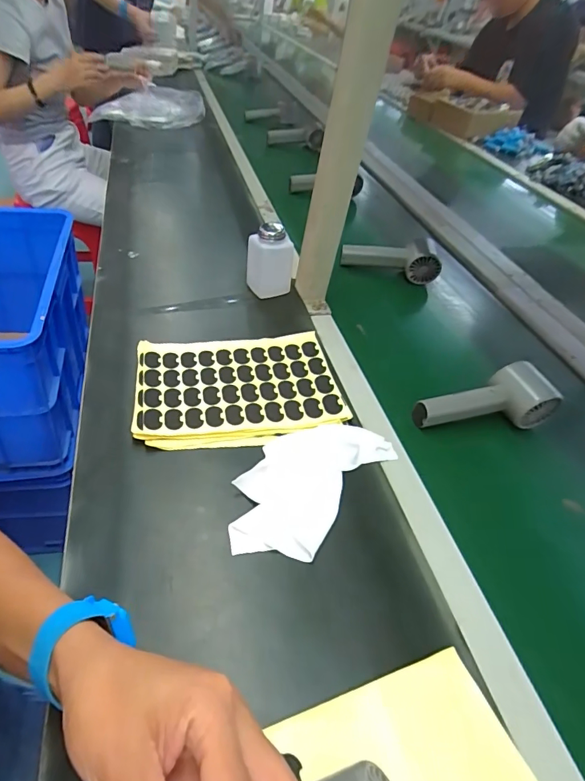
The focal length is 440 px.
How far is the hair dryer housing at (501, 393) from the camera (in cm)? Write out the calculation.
Opposite edges: (417, 426), (544, 376)
Real size ≈ 15.0 cm
Size in pixels = √((544 - 417)² + (426 - 376)²) = 136 px
Depth = focal length × real size / size in pixels = 440 × 15.0 / 136 = 48.5 cm
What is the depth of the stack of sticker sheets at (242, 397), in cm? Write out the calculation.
Opposite edges: (130, 425), (352, 412)
Real size ≈ 25.8 cm
Size in pixels = √((352 - 130)² + (425 - 412)²) = 222 px
Depth = focal length × real size / size in pixels = 440 × 25.8 / 222 = 51.1 cm
